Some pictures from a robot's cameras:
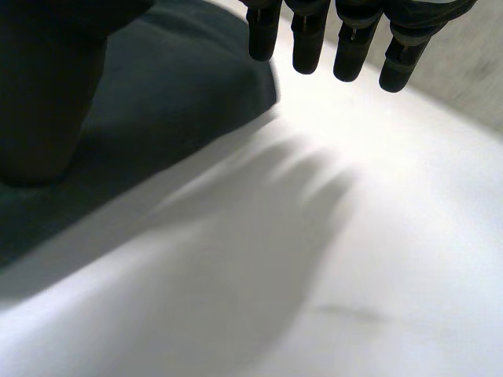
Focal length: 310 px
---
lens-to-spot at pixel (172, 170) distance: 183 millimetres
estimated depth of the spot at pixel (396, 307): 158 millimetres
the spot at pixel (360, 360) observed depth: 130 millimetres
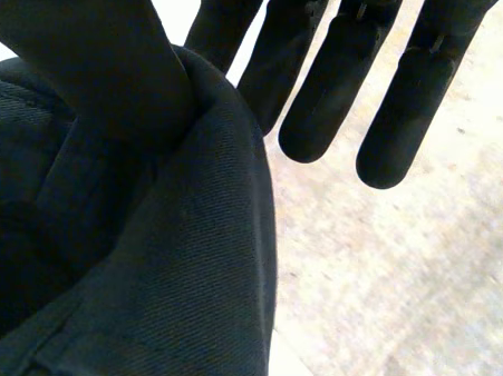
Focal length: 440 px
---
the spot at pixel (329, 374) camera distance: 757 millimetres
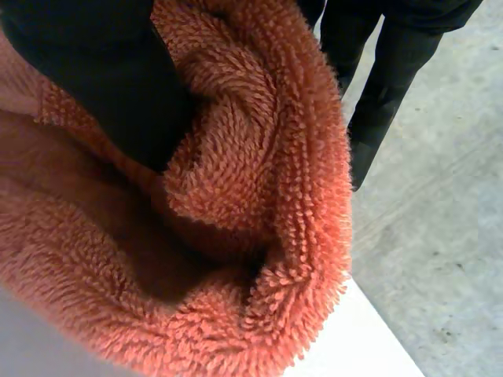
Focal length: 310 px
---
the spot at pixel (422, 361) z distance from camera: 535 millimetres
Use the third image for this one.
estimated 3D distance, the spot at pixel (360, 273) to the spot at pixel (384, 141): 276 millimetres
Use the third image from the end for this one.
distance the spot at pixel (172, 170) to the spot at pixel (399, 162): 215 millimetres
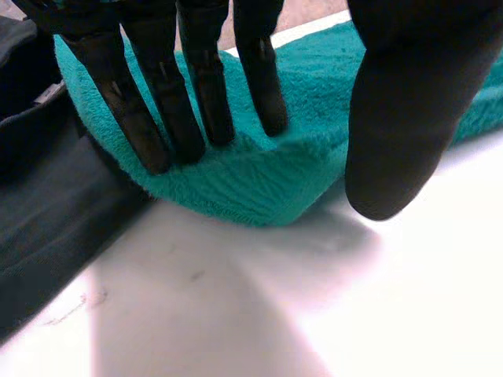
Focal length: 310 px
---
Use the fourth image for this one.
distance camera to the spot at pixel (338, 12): 821 millimetres
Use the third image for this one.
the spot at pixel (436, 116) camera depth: 610 millimetres
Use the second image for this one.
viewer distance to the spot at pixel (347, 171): 841 millimetres
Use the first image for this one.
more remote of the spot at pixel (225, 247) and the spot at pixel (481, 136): The spot at pixel (481, 136)
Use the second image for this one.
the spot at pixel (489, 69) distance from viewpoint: 754 millimetres
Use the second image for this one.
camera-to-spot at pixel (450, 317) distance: 683 millimetres
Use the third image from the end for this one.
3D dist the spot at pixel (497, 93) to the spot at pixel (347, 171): 285 millimetres
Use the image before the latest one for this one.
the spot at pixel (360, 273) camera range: 612 millimetres
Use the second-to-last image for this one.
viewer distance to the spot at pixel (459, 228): 553 millimetres
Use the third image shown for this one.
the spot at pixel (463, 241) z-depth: 546 millimetres
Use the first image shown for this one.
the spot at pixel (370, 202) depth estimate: 222 millimetres
